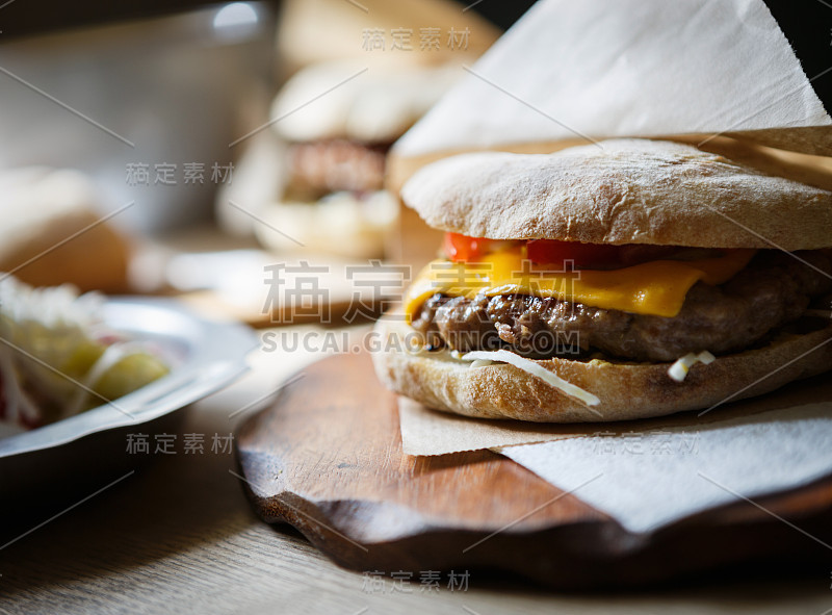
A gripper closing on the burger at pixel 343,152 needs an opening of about 9.5 centimeters.
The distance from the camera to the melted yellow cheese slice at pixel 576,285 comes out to 25.0 centimeters.
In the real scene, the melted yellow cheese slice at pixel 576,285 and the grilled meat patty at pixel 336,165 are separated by 27.8 centimeters, point to point.
